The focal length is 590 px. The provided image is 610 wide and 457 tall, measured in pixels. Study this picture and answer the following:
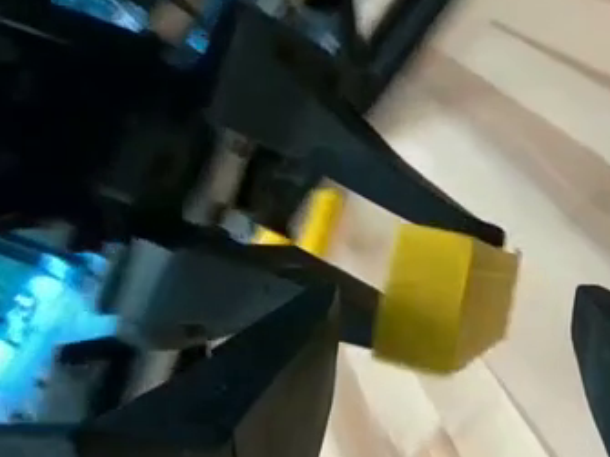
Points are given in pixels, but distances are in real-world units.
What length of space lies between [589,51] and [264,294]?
31.0cm

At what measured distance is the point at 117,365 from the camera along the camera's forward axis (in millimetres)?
180

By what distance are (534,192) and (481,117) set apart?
0.09 m

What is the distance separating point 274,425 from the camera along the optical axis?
7.1 cm

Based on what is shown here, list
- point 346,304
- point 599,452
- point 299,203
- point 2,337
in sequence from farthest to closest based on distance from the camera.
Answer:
1. point 2,337
2. point 299,203
3. point 599,452
4. point 346,304

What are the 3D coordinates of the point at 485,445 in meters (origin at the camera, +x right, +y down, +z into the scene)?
(0.098, 0.118, 0.313)

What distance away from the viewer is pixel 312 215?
1.823 feet

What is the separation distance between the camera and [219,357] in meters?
0.08

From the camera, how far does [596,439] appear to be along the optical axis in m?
0.26

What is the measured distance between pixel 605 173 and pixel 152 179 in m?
0.26

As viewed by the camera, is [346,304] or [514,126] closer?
[346,304]

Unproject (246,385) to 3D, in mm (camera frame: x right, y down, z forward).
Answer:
(-6, 18, 69)

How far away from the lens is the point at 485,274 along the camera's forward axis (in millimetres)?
128

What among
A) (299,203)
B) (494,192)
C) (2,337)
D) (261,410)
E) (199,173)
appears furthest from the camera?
(2,337)

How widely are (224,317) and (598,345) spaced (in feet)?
0.32

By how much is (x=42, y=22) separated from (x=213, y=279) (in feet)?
0.23

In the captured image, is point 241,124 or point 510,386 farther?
point 510,386

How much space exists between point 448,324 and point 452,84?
1.279ft

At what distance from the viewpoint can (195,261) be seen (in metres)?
0.16

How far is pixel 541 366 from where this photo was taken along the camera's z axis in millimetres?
301

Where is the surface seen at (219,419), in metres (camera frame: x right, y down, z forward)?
(-0.008, 0.019, 0.062)

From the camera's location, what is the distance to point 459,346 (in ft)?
0.40

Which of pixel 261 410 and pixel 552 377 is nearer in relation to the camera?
pixel 261 410
